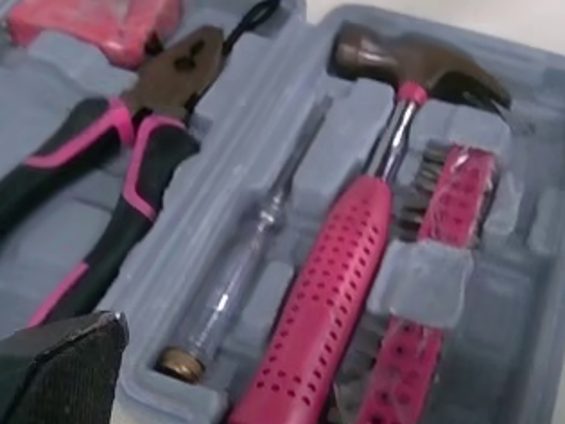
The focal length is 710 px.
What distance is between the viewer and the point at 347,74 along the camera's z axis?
29.2cm

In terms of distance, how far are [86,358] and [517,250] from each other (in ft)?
0.603

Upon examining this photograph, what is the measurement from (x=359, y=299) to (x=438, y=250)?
31mm

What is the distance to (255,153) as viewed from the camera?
255mm

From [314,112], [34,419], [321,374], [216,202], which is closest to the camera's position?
[34,419]

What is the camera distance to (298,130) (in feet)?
0.872

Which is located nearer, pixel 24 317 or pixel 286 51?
pixel 24 317

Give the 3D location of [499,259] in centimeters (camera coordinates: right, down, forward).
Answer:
(7.3, 1.6, 23.5)

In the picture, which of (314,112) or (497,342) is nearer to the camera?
(497,342)

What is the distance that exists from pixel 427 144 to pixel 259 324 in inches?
3.82

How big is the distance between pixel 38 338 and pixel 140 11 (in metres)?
0.242

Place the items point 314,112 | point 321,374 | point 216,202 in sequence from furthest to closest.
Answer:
point 314,112
point 216,202
point 321,374

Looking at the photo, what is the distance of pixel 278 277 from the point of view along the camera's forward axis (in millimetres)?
230

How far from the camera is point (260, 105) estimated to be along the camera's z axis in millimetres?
271

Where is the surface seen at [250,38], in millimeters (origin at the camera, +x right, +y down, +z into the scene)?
(-13, -70, 299)

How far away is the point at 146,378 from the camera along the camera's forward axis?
0.198 metres

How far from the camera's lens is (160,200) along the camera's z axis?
0.245m

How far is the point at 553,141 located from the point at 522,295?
0.076 metres

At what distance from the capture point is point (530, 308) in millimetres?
224

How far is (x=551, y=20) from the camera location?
0.343m

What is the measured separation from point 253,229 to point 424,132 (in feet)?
0.251

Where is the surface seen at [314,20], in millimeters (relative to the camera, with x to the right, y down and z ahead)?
(15, -87, 337)

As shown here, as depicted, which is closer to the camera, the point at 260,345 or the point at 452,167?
the point at 260,345
